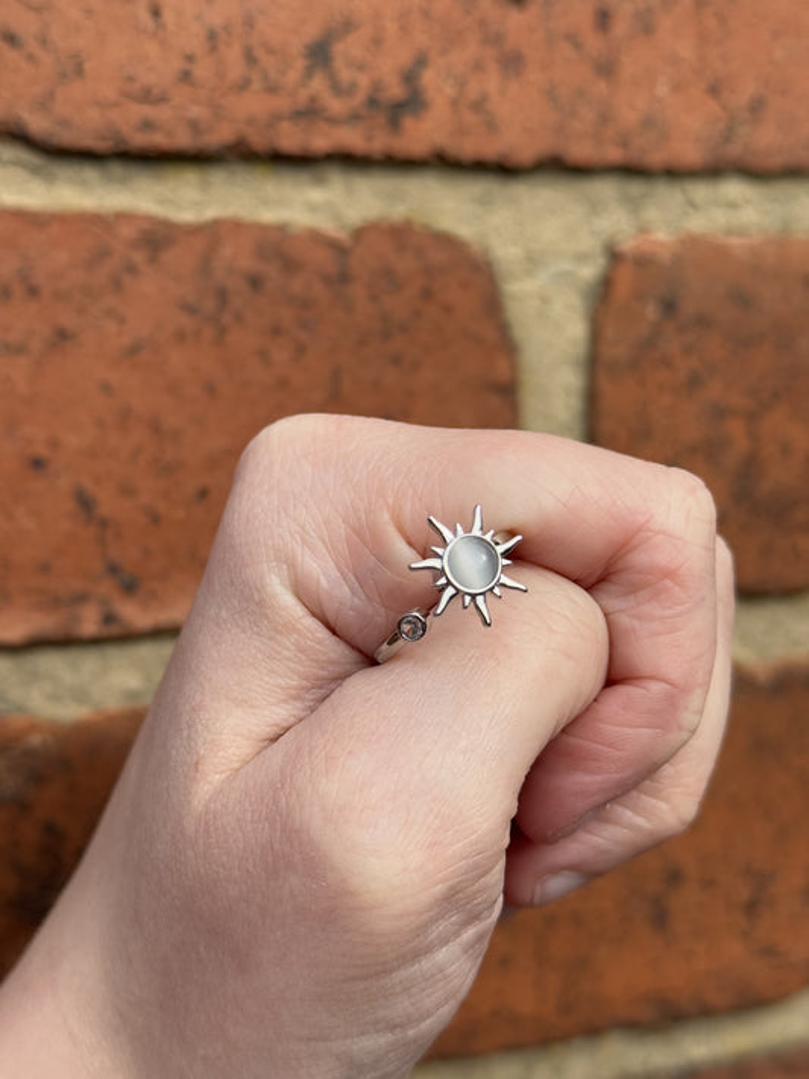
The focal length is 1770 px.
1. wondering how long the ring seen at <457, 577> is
approx. 0.019 metres
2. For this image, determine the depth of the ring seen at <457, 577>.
approx. 0.187 metres
